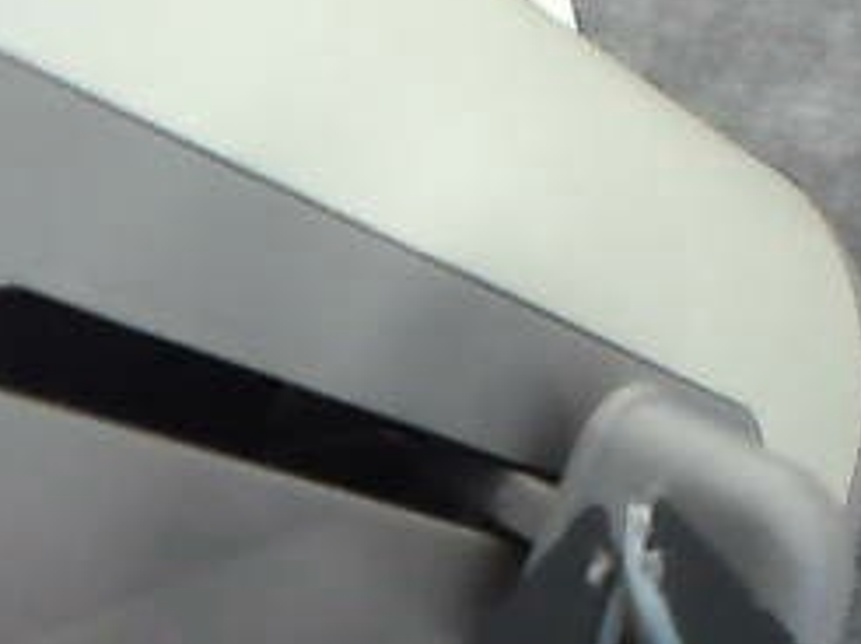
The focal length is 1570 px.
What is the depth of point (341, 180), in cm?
12.3
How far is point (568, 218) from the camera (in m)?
0.145
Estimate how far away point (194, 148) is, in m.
0.111
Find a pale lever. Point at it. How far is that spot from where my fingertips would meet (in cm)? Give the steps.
Where the fingertips would meet: at (642, 626), depth ≈ 12.3 cm
Pale lever: at (691, 474), depth ≈ 13.6 cm
Ahead = object depth - fingertip depth = 13.6 - 12.3 = 1.3 cm
Right of the fingertips ≈ 0.4 cm
Down from the fingertips ≈ -1.0 cm
Distance = √(ahead² + right² + down²) = √(1.3² + 0.4² + (-1.0)²) = 1.7 cm
